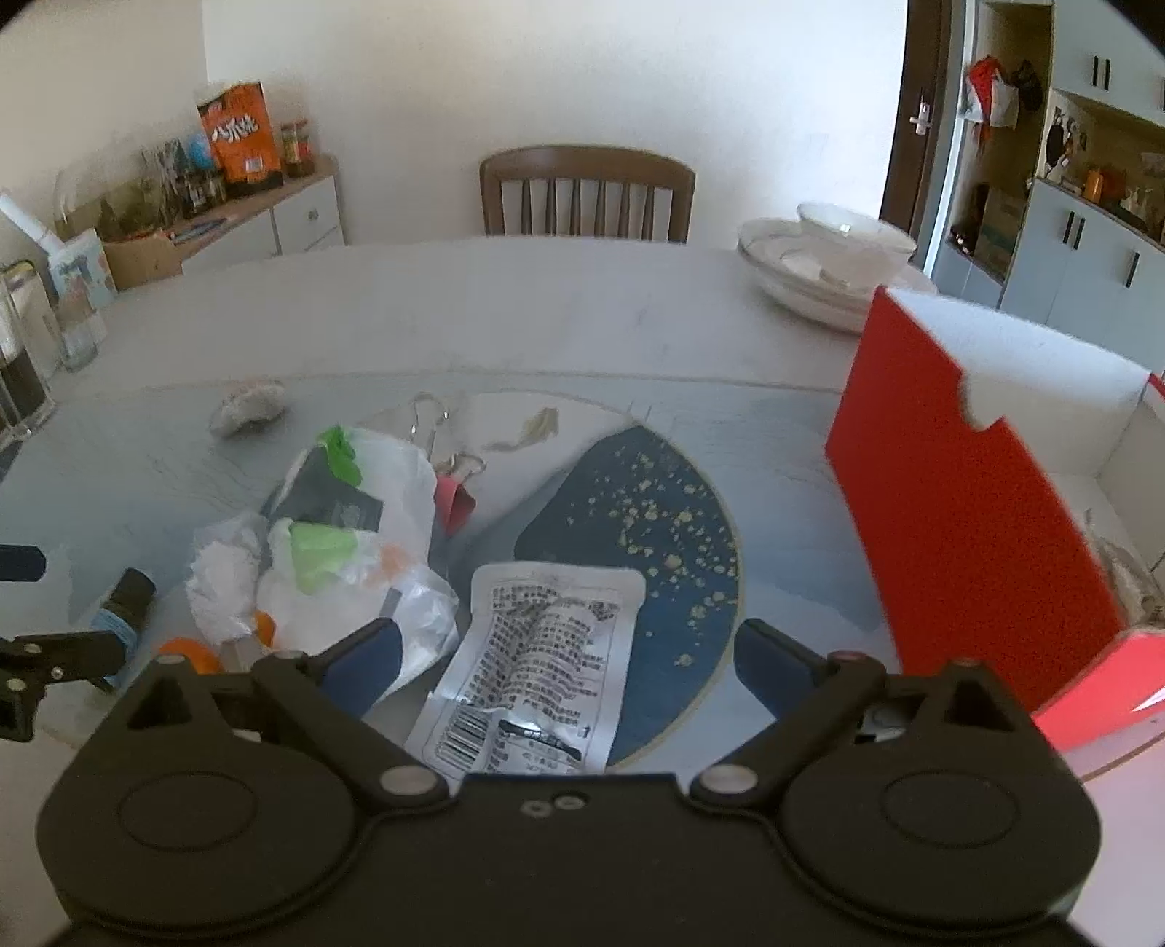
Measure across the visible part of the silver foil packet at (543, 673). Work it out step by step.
True span ≈ 6.2 cm
Endpoints: (454, 656), (624, 690)
Apparent span = √((624 − 454)² + (690 − 656)²) = 173 px
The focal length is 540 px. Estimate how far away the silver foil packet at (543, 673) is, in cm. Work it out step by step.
Depth = focal length × true span / apparent span = 540 × 6.2 / 173 = 19.4 cm
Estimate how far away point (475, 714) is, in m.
0.18
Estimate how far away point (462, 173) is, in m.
1.05
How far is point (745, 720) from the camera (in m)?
0.19
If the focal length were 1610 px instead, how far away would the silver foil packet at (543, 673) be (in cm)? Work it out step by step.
Depth = focal length × true span / apparent span = 1610 × 6.2 / 173 = 57.7 cm
